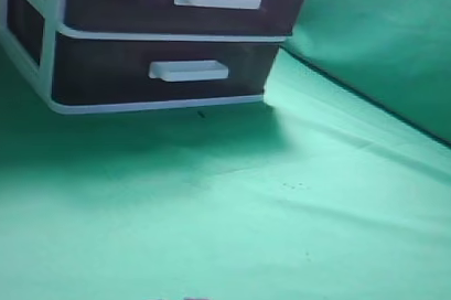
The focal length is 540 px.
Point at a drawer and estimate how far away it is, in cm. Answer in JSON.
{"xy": [96, 73], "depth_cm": 62.8}
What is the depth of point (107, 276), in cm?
44.2
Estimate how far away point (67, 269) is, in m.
0.437
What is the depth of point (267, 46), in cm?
74.5
